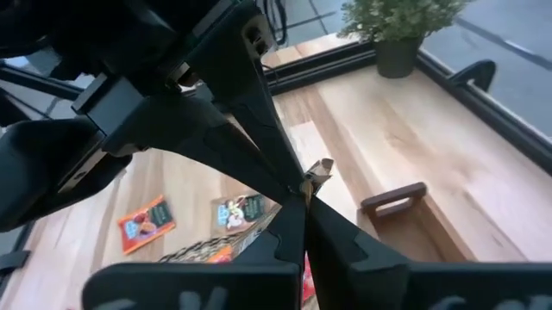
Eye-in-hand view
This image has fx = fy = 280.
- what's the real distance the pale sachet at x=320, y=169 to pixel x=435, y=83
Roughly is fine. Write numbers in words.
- forty-six centimetres
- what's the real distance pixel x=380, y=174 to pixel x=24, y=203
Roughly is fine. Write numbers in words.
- thirty-six centimetres
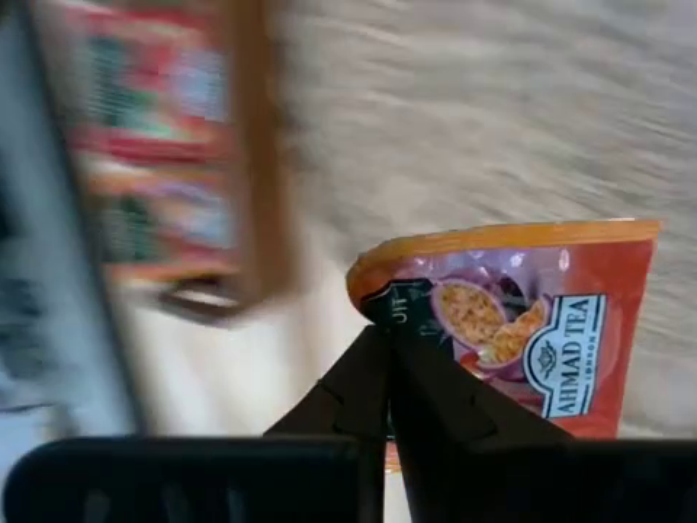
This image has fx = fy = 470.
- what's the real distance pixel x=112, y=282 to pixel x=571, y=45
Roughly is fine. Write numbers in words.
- thirty-eight centimetres
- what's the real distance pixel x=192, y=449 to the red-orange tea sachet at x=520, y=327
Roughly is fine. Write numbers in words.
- nine centimetres
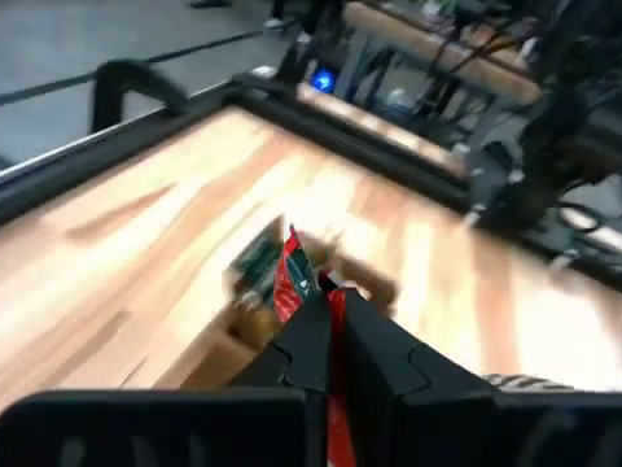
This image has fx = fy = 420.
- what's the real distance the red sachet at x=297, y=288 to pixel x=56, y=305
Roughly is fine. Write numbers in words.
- seventeen centimetres
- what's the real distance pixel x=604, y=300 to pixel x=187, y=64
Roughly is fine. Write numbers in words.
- two hundred seventy-five centimetres
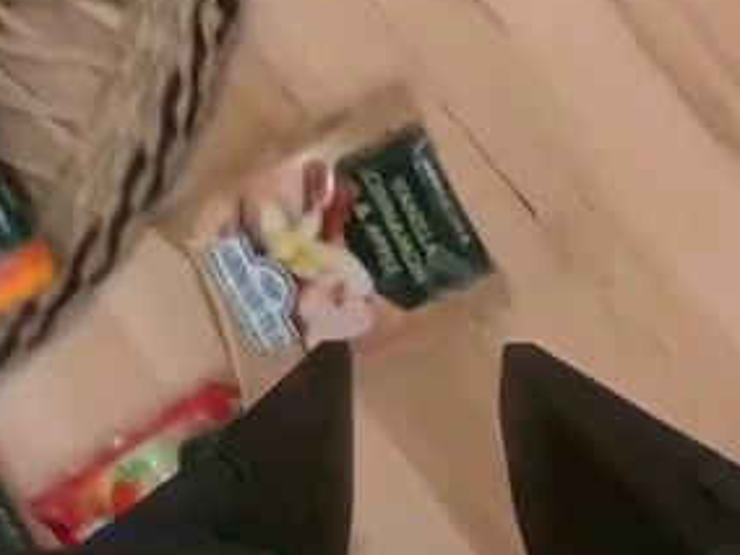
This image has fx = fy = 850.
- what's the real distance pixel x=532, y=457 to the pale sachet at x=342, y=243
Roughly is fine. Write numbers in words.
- thirteen centimetres
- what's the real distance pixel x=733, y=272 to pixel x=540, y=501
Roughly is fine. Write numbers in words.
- fourteen centimetres
